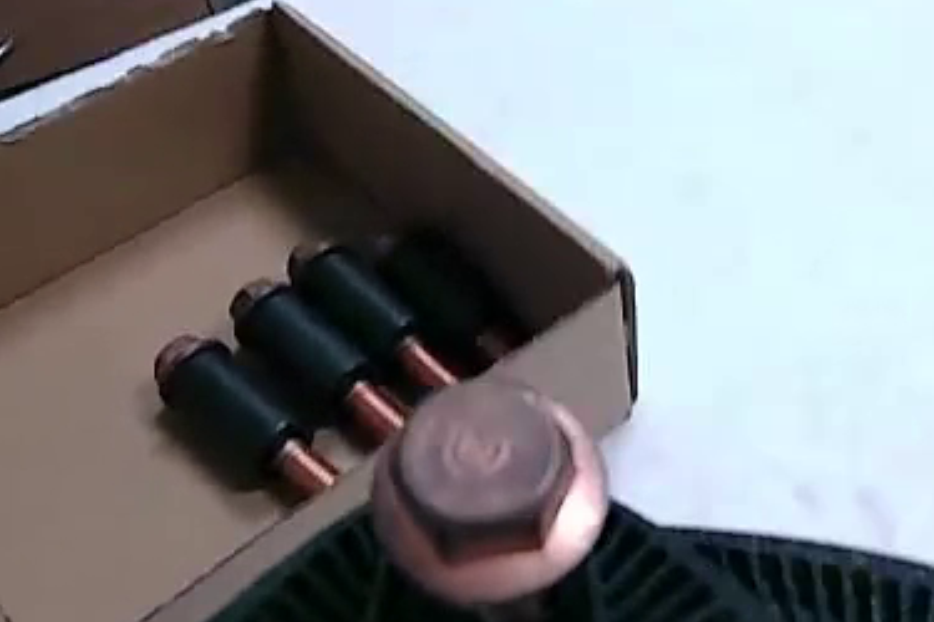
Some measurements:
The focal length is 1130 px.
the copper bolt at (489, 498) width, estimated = 2 centimetres.
